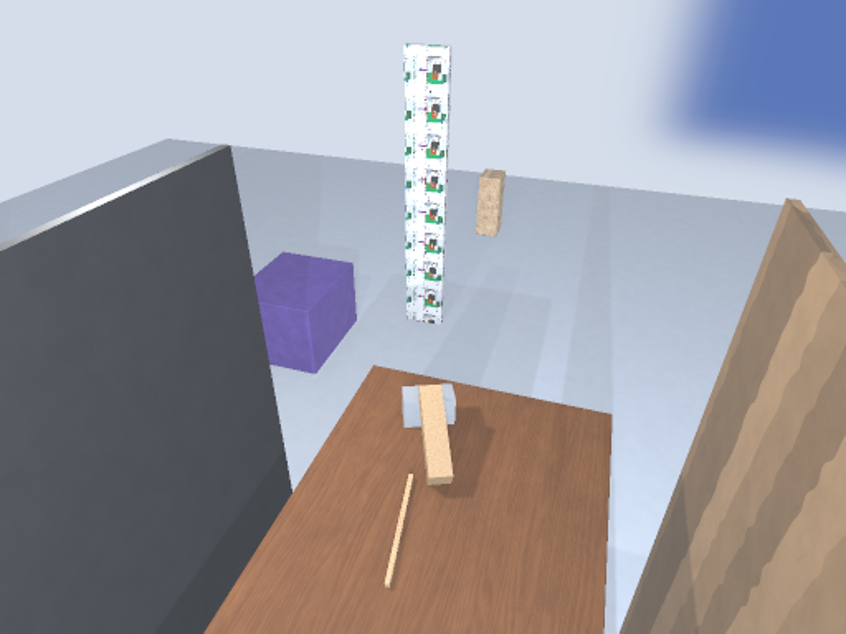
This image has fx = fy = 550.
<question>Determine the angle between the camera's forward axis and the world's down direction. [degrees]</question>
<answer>57</answer>
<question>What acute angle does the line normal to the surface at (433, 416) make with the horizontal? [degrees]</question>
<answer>67</answer>
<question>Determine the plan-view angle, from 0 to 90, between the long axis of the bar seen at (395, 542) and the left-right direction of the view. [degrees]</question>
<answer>81</answer>
